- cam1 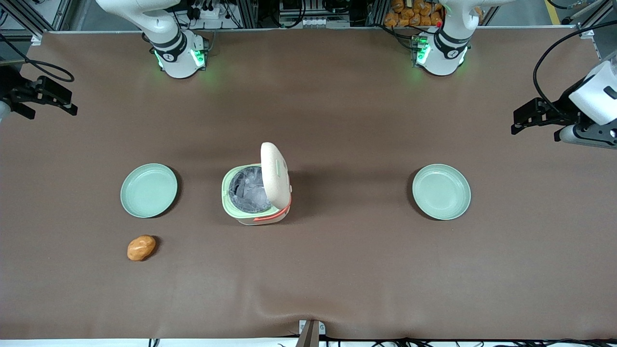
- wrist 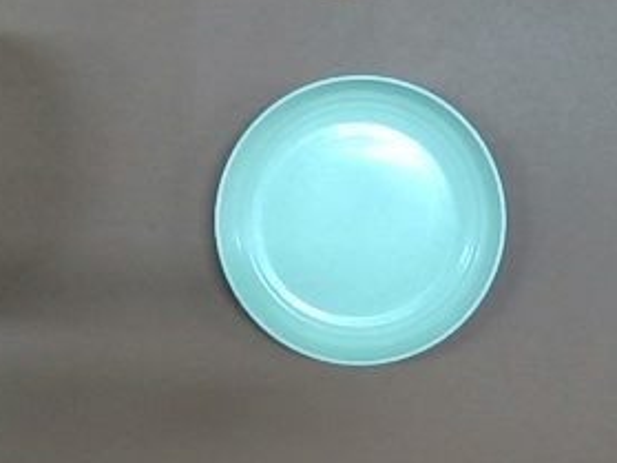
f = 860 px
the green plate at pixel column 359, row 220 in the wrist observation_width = 7.8 inches
